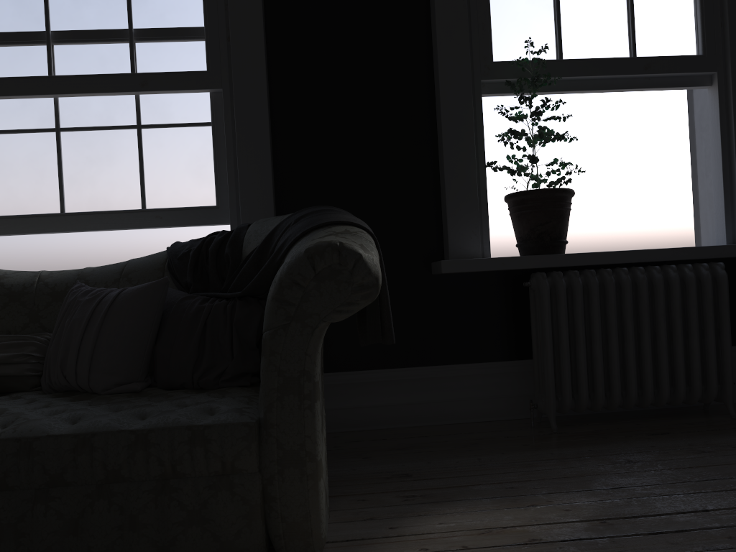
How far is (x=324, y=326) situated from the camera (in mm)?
1899

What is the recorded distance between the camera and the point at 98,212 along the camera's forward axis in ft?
11.2

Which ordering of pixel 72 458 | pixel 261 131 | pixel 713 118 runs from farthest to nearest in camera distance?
1. pixel 713 118
2. pixel 261 131
3. pixel 72 458

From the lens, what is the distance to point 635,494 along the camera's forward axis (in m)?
2.28

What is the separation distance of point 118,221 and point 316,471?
7.01ft

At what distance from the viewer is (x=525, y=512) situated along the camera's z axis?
217 centimetres

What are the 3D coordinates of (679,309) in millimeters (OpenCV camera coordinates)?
(1617, 107, 3308)

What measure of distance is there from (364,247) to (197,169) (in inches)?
71.8

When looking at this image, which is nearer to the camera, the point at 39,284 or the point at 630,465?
the point at 630,465

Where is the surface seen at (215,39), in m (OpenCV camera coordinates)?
(-0.81, -1.33, 3.41)

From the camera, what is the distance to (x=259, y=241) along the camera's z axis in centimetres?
263

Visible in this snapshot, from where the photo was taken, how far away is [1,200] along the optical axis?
341 cm

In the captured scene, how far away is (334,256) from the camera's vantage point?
1.87 metres

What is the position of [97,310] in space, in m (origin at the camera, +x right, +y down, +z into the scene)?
(-1.05, 0.09, 2.48)

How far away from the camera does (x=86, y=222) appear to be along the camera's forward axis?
342 centimetres

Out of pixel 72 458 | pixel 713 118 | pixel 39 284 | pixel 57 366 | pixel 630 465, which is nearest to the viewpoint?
pixel 72 458

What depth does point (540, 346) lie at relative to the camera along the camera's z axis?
3.37m

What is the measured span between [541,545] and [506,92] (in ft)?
8.30

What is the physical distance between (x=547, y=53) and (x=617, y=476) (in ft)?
7.60

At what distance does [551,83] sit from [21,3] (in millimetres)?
2899

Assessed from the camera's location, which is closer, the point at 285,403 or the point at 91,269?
the point at 285,403

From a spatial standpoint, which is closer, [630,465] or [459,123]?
[630,465]

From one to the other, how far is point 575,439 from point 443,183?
1.49 meters
